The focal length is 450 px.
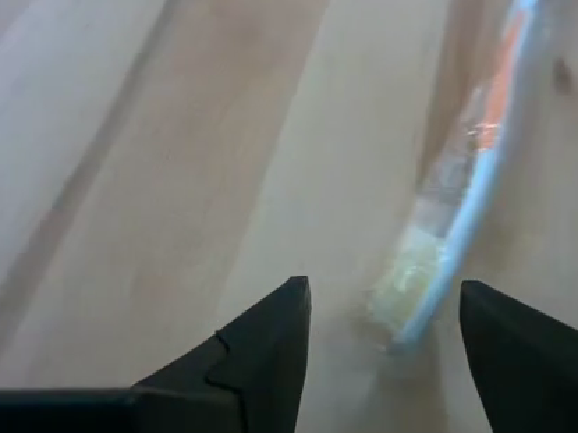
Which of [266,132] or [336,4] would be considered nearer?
[266,132]

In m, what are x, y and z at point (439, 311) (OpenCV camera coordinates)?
(0.042, 0.026, 0.121)

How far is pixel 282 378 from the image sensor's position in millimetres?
79

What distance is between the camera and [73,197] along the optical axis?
0.128 metres

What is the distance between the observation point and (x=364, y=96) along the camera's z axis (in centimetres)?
14.7

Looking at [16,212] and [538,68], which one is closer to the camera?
[16,212]

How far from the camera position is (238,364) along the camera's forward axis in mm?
67

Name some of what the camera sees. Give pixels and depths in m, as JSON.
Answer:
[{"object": "bristles", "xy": [407, 283], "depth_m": 0.123}]

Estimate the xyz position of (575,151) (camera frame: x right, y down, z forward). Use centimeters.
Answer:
(10.0, -2.3, 14.5)

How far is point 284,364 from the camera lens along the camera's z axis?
8.0 centimetres

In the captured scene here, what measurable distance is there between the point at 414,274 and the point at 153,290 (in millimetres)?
69

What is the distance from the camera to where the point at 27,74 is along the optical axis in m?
0.142

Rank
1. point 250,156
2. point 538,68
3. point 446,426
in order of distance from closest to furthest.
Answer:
point 446,426, point 250,156, point 538,68

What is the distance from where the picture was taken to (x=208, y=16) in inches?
6.15

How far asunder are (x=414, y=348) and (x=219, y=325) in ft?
0.168

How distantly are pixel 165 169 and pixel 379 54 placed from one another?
8.2 cm

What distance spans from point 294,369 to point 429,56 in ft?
0.400

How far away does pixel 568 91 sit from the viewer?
0.156 meters
